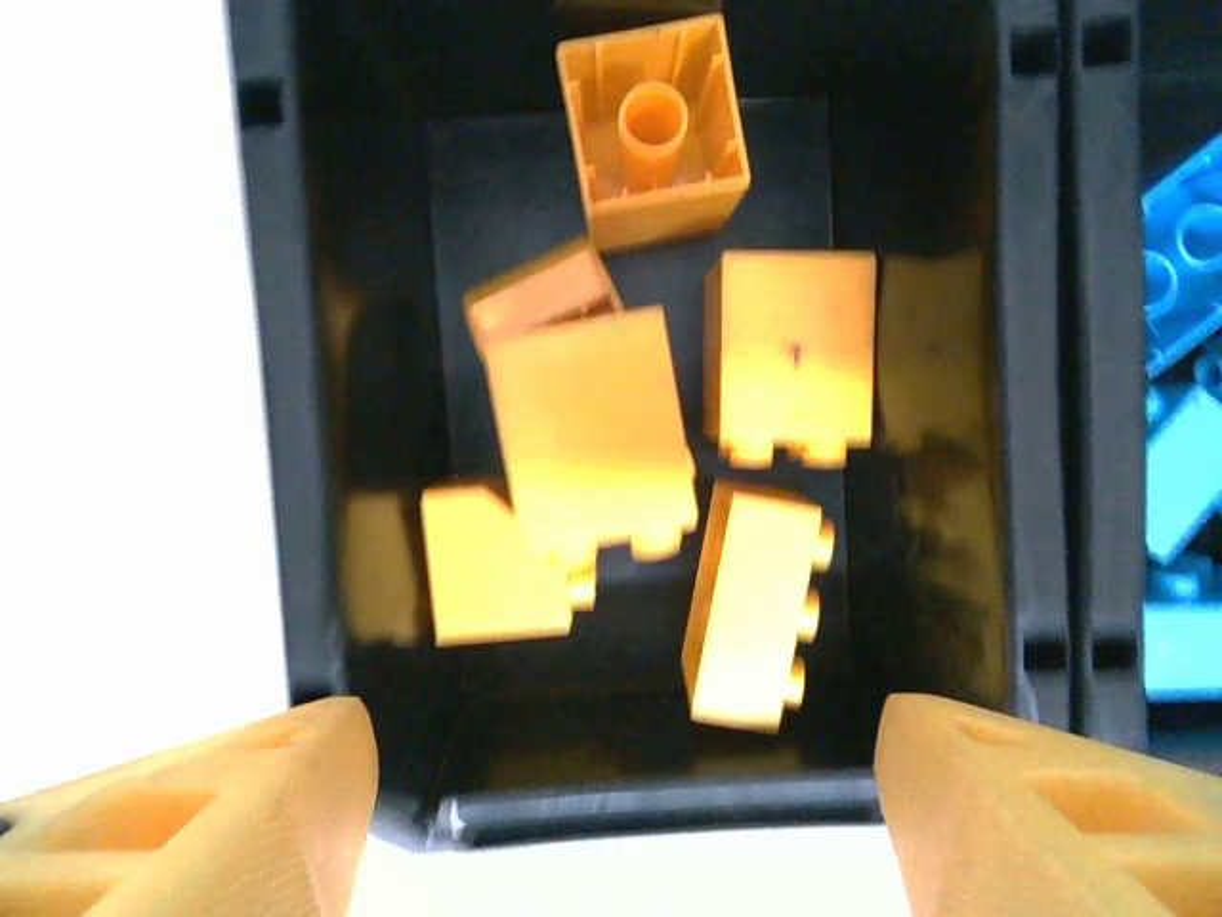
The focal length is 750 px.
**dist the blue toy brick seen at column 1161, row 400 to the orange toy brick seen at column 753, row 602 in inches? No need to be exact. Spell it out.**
four inches

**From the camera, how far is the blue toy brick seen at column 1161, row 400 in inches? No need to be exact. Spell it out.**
six inches

